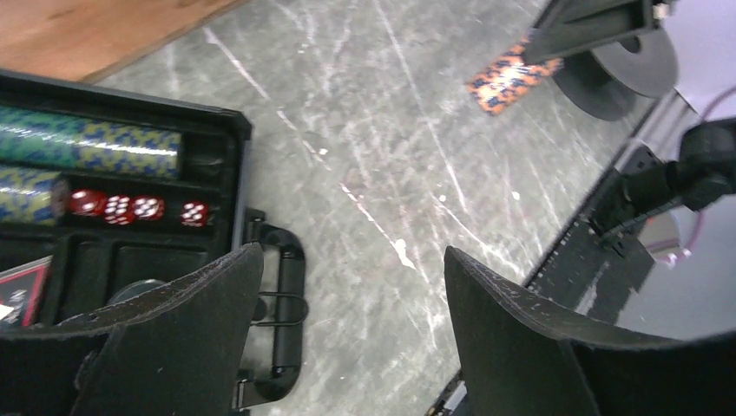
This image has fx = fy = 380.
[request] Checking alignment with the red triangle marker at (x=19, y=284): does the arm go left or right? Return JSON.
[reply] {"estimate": "left"}
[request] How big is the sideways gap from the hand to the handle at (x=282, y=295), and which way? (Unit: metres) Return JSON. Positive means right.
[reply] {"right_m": -0.06}
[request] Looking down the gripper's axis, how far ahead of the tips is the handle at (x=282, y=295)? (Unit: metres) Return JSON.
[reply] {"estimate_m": 0.06}
